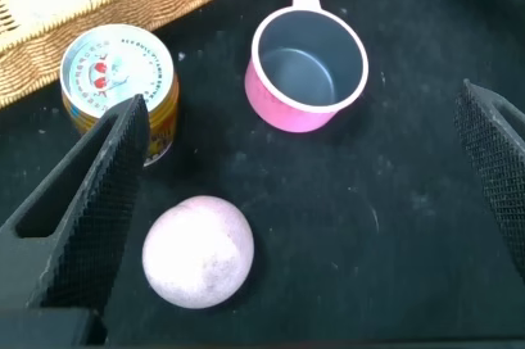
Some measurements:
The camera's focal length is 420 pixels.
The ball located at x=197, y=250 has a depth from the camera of 24.0 cm.
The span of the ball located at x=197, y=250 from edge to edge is 6.7 cm.
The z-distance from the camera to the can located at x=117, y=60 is 23.3 cm.
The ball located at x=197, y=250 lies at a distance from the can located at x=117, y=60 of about 11.8 cm.
